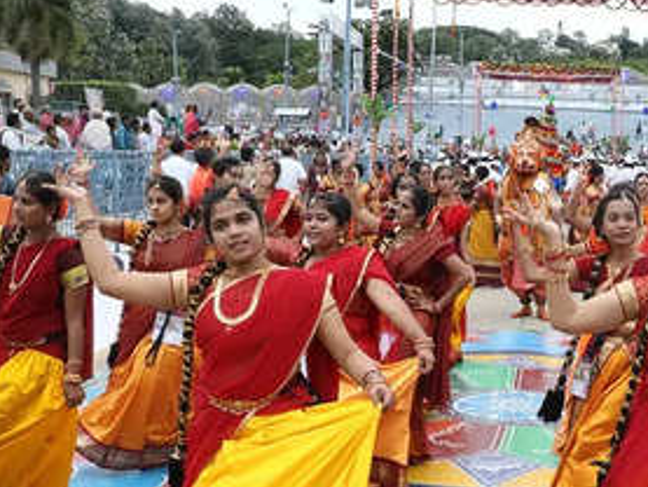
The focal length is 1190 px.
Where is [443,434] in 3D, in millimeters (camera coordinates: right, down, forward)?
(692, 1115, 6879)

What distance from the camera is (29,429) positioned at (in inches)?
200

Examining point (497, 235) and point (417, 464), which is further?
point (497, 235)

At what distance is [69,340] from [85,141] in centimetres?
1405

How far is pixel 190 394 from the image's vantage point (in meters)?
3.95

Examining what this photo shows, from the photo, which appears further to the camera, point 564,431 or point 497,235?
point 497,235

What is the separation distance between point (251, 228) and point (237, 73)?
229ft

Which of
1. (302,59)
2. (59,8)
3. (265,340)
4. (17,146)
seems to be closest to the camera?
(265,340)

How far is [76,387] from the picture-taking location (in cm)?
488

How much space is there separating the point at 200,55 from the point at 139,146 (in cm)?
5975

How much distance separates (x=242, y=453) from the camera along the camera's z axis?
137 inches

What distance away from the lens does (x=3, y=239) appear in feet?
17.5

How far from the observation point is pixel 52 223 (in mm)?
5316

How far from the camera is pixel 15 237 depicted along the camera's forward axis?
5295mm

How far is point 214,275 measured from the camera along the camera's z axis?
3851 millimetres

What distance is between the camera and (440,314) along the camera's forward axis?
6.63 metres

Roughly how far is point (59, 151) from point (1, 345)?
32.0 feet

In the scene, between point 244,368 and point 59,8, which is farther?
point 59,8

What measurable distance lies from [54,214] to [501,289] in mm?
9184

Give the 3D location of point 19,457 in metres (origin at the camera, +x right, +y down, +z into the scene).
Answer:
(-1.24, 0.89, 5.08)

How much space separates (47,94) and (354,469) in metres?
47.8

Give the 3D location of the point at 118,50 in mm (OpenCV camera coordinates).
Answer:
(-10290, -9751, 64117)

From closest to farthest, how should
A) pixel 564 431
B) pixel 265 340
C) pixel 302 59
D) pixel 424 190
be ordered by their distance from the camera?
1. pixel 265 340
2. pixel 564 431
3. pixel 424 190
4. pixel 302 59
